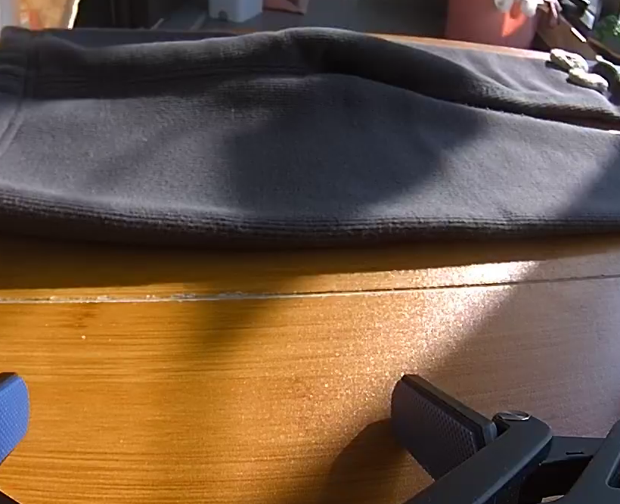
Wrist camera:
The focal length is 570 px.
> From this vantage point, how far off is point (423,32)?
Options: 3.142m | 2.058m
2.058m
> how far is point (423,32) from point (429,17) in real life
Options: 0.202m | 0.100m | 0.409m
0.202m
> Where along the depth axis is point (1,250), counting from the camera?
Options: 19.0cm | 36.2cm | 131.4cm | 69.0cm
19.0cm
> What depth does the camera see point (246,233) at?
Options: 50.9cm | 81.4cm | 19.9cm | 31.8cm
19.9cm
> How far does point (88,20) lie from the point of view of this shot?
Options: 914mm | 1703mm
1703mm
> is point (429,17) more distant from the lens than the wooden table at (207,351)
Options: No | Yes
Yes
